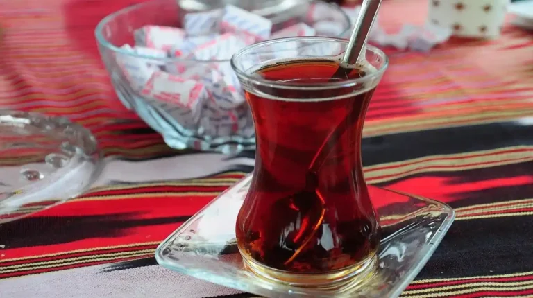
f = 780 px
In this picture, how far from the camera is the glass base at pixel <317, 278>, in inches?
about 11.5 in
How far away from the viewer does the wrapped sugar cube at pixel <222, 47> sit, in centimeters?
about 42.3 cm
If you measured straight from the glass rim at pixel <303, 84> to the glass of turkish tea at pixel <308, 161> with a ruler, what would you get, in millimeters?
about 32 mm
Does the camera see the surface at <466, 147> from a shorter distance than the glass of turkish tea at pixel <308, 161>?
no
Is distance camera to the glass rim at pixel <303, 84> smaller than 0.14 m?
no
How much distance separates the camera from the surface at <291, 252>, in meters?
about 0.293 m
